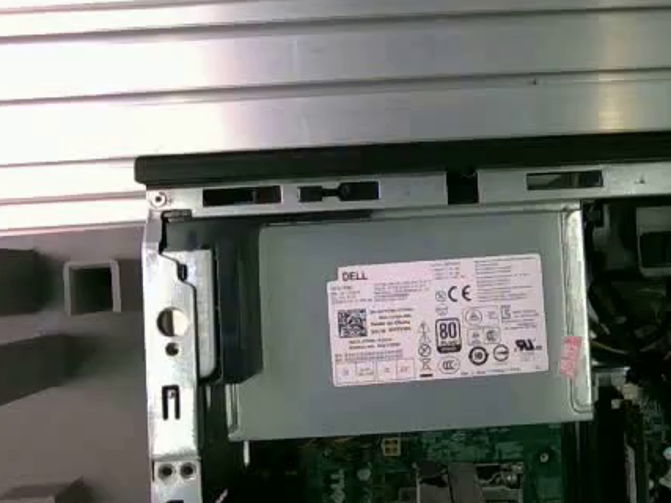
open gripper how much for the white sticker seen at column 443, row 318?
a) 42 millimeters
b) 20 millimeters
a
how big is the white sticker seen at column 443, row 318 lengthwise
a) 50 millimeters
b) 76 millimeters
b
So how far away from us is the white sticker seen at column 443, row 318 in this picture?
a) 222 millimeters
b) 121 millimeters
a
